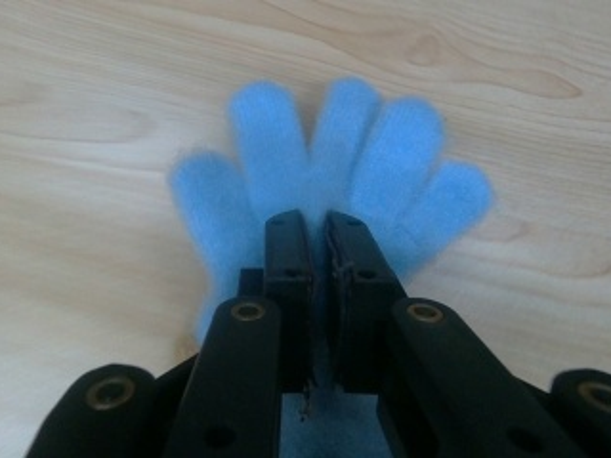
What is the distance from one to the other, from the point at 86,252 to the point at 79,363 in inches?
1.30

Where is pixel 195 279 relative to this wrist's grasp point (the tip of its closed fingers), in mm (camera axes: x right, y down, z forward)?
(-33, 9, 12)

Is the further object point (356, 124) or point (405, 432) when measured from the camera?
point (356, 124)

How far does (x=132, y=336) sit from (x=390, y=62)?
0.417 ft

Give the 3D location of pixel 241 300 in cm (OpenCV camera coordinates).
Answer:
(-1.1, 1.2, 7.2)

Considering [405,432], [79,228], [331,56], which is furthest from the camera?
[331,56]

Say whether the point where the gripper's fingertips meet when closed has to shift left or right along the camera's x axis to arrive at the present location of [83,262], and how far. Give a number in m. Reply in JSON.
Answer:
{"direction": "left", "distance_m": 0.068}

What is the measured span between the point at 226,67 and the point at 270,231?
8.1 cm

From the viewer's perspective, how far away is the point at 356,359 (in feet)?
0.256

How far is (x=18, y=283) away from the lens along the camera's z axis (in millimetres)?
119

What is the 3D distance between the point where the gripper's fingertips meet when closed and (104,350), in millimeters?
65

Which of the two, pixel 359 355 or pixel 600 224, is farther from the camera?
pixel 600 224

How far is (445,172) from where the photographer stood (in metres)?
0.111

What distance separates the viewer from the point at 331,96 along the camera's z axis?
116mm

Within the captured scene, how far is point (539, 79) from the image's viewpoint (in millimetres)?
156

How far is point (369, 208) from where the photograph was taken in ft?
0.348

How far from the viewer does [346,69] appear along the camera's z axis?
5.87 inches

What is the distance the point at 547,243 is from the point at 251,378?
0.397ft

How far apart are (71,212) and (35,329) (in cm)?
3.7

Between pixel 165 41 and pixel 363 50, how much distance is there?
72 millimetres

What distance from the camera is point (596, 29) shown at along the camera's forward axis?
0.539 ft

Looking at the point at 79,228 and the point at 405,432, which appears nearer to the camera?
the point at 405,432

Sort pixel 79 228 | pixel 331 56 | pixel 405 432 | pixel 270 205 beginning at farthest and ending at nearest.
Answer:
1. pixel 331 56
2. pixel 79 228
3. pixel 270 205
4. pixel 405 432

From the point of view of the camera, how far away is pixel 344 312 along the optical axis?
7.7 cm

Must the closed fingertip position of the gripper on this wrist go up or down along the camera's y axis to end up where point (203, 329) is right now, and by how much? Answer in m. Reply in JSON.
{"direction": "down", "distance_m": 0.023}

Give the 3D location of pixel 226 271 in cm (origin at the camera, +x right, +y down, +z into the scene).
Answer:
(-1.9, 1.0, 9.7)

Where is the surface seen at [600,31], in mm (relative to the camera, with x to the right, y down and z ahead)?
(110, -74, 164)
